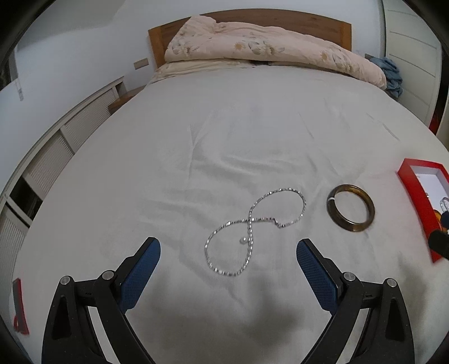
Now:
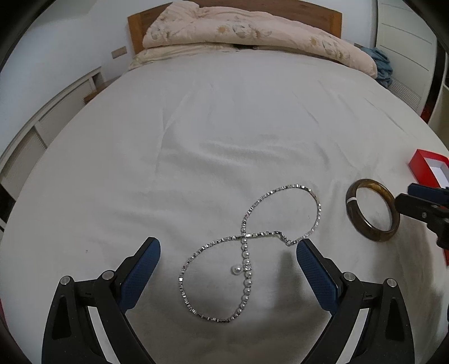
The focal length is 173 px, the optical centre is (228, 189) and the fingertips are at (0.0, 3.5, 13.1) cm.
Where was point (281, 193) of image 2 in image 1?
[278, 194]
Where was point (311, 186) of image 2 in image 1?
[301, 189]
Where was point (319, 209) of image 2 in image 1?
[305, 205]
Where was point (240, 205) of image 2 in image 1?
[248, 200]
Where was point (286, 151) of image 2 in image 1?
[285, 163]
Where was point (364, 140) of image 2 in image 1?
[353, 153]
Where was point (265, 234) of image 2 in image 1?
[264, 219]
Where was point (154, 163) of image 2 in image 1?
[187, 170]
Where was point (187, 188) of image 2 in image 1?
[213, 188]
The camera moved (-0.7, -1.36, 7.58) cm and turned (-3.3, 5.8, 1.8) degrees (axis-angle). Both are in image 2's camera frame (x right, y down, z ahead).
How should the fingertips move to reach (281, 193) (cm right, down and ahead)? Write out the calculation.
In image 1: (278, 194)
Lens distortion: small
Corrected for the turn = (278, 194) rotated by (3.3, -5.8, -1.8) degrees = (259, 183)
Parallax in x = 259 - 281 = -22 px
Pixels from centre = 259 - 228 = 31 px
Depth = (focal length × move right - pixels from centre × move ahead) / parallax = (173 × (-0.7) - 31 × 7.58) / (-22) = (-121.1 - 234.98) / (-22) = -356.08 / (-22) = 16.2 cm
Right of the camera ≈ 5.2 cm
Down from the camera ≈ 0.4 cm
Offset = (right, down, depth) - fingertips = (5.2, 0.4, 16.2) - (0.0, 3.5, 13.1) = (5.2, -3.1, 3.1) cm
Is that point where the fingertips would close? no
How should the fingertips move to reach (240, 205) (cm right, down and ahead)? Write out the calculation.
In image 1: (248, 200)
Lens distortion: small
Corrected for the turn = (248, 200) rotated by (3.3, -5.8, -1.8) degrees = (231, 190)
Parallax in y = 190 - 205 = -15 px
Pixels from centre = 190 - 189 = 1 px
Depth = (focal length × move down - pixels from centre × move ahead) / parallax = (173 × (-1.36) - 1 × 7.58) / (-15) = (-235.28 - 7.58) / (-15) = -242.86 / (-15) = 16.2 cm
Right of the camera = (x - centre x) × depth / focal length = (240 - 228) × 16.2 / 173 = 1.1 cm
Down from the camera = (y - centre y) × depth / focal length = (205 - 189) × 16.2 / 173 = 1.5 cm
Offset = (right, down, depth) - fingertips = (1.1, 1.5, 16.2) - (0.0, 3.5, 13.1) = (1.1, -2.0, 3.1) cm
Is that point where the fingertips would close? no
